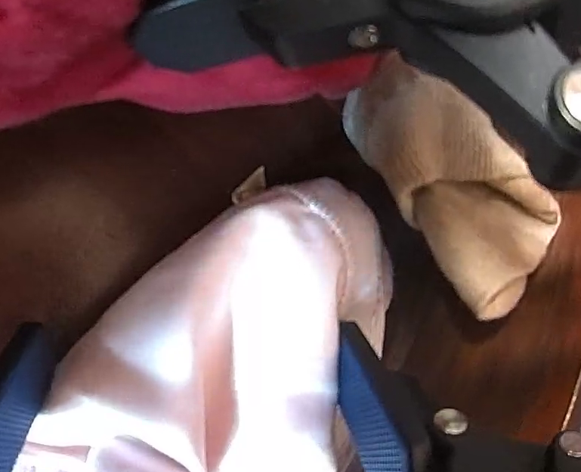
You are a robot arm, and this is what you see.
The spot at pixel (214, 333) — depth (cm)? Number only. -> 9.5
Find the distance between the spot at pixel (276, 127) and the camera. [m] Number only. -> 0.141
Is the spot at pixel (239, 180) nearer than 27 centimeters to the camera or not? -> Yep
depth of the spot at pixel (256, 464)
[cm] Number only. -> 10.2
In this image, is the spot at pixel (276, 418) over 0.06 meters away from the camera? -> Yep
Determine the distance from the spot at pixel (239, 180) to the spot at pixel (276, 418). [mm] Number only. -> 67
